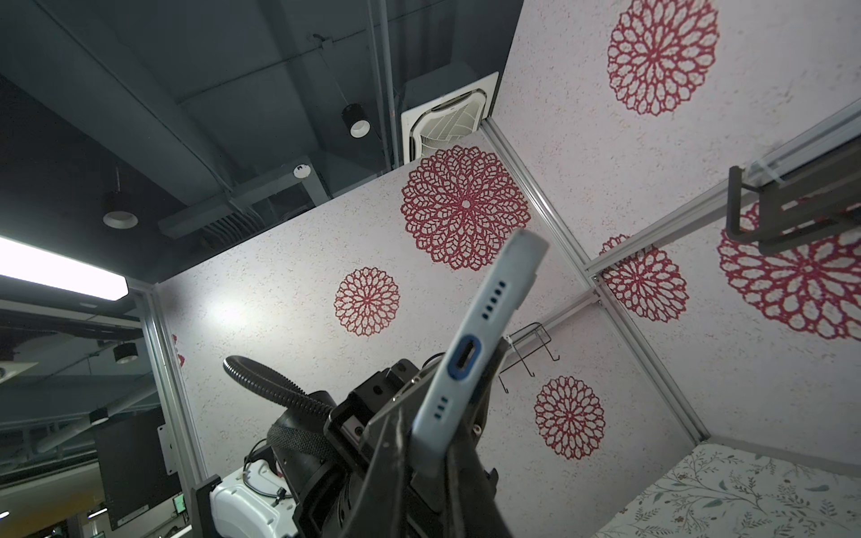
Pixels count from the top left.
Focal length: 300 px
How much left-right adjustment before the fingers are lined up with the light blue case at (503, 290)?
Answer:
2.0 centimeters to the right.
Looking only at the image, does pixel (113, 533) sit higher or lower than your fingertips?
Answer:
Lower.
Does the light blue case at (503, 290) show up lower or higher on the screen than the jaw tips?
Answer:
Higher.
